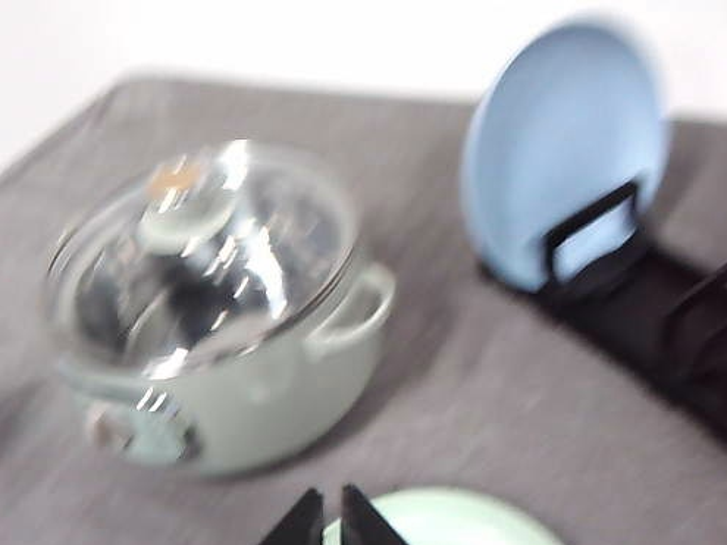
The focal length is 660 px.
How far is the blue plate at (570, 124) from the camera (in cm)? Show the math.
True span ~ 19.5 cm
Opposite edges: (466, 217), (652, 76)
Span in pixels = sqrt((652 - 466)**2 + (217 - 76)**2) = 233 px
Distance from the camera = focal length * true span / span in pixels = 660 * 19.5 / 233 = 55.2 cm
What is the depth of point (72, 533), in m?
0.51
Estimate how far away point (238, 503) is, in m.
0.50
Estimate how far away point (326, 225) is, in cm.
52.1
